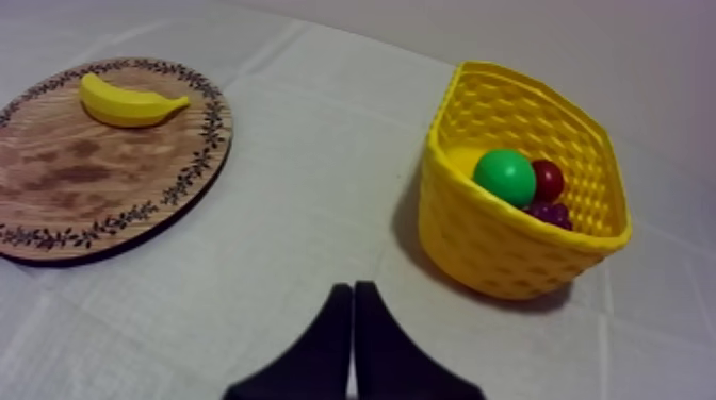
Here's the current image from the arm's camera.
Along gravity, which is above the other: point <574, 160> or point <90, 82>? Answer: point <574, 160>
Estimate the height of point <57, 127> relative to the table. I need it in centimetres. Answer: 0.0
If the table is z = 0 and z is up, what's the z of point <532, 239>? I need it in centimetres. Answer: 9.3
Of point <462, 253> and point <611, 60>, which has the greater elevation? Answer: point <611, 60>
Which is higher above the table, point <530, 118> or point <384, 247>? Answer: point <530, 118>
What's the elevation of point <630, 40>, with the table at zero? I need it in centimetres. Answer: 15.6
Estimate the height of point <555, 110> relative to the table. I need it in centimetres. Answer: 8.6
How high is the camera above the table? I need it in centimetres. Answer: 26.4
